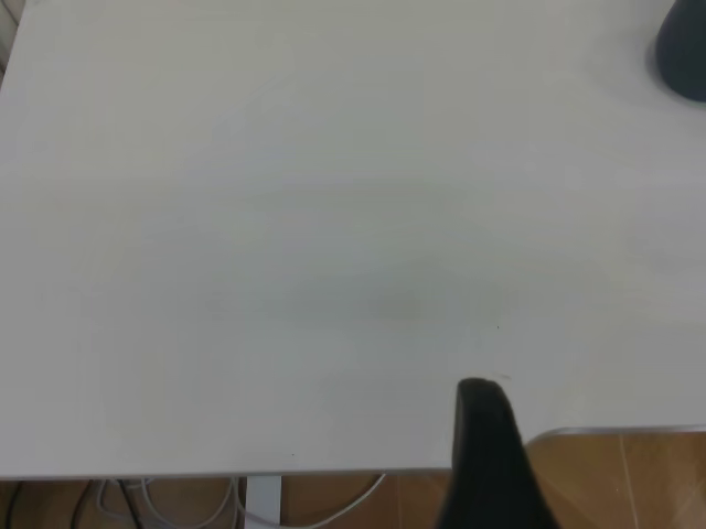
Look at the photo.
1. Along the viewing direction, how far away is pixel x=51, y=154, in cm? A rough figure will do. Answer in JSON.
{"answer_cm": 56}
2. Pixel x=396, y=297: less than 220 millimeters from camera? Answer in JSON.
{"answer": false}
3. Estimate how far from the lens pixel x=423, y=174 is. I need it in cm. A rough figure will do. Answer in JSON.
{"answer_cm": 54}
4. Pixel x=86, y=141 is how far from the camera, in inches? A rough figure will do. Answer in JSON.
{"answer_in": 22}
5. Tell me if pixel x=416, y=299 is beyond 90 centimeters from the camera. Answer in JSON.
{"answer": false}
